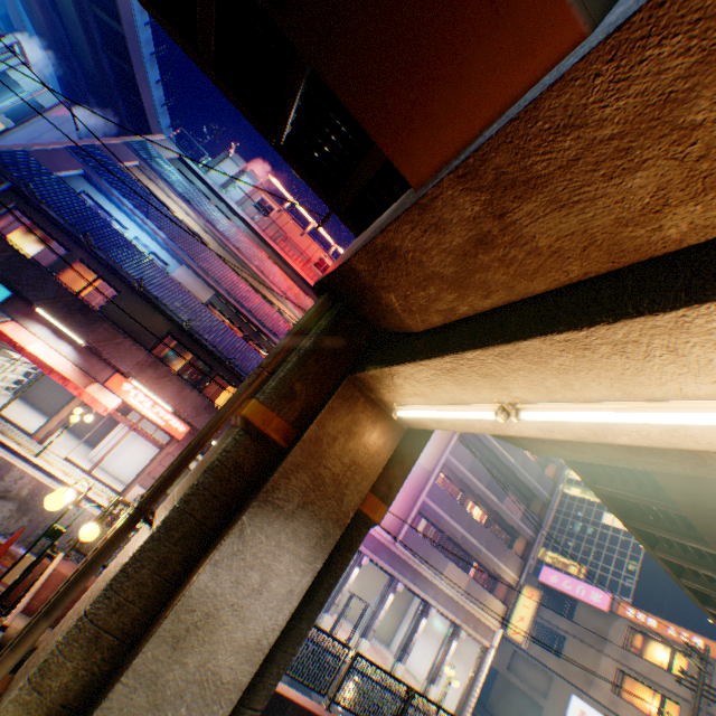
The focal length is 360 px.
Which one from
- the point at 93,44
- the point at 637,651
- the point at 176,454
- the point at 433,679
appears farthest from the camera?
the point at 93,44

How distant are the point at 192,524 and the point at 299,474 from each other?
64.7 inches

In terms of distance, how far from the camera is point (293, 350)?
666 cm

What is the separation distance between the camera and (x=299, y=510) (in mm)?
5543

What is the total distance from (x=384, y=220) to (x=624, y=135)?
3191mm

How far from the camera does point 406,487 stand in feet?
71.6

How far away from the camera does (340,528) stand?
580 centimetres

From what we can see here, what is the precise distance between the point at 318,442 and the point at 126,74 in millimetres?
44776

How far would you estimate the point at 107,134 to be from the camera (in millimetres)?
43656

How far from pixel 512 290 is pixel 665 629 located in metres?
35.4

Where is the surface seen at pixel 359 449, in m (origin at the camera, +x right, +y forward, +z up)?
(0.03, 6.13, -1.56)

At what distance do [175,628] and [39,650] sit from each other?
218 cm

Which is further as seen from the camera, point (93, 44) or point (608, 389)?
point (93, 44)

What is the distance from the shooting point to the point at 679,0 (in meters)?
1.71

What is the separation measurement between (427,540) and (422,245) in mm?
24283

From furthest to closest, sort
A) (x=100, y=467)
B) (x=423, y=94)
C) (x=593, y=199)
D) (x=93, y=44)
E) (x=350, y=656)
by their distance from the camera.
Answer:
(x=93, y=44), (x=100, y=467), (x=350, y=656), (x=423, y=94), (x=593, y=199)

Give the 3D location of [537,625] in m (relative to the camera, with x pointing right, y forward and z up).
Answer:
(15.93, 31.77, -23.77)

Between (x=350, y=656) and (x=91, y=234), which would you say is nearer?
(x=350, y=656)

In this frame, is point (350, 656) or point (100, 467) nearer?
point (350, 656)

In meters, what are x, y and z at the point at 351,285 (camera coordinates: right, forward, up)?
(-0.10, 5.64, 1.14)

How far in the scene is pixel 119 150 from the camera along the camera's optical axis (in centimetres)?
1969

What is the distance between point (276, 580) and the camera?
5270 millimetres

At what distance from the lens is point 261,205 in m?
27.7
